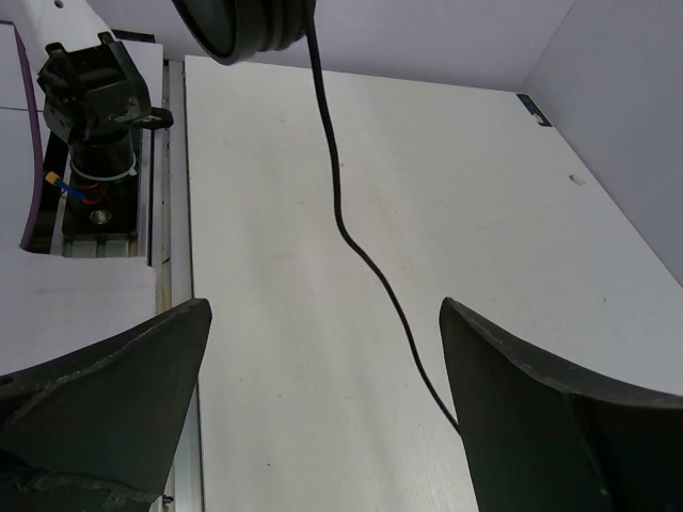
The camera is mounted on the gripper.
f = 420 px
Is the earcup on the gripper's right or left side? Left.
Given the gripper's current pointing direction, how far ahead of the fingertips is the earcup? ~5 cm.
